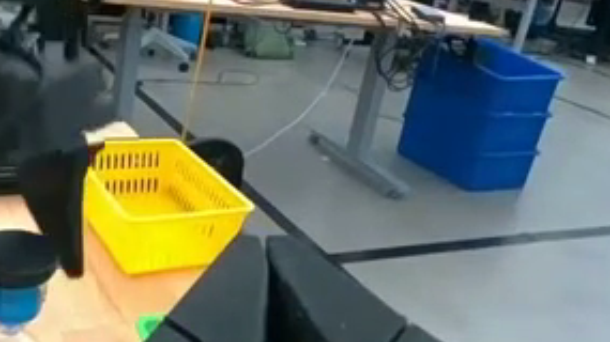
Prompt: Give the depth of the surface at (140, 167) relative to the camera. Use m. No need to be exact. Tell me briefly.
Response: Around 0.6 metres.

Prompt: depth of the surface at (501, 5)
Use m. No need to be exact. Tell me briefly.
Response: 5.4 metres.

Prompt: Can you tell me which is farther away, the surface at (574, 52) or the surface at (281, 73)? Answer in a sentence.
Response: I'd go with the surface at (574, 52).

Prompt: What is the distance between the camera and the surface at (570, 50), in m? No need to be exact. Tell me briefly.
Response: Somewhere near 5.8 metres.

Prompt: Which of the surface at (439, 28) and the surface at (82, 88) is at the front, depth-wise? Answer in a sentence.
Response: The surface at (82, 88) sits closer.

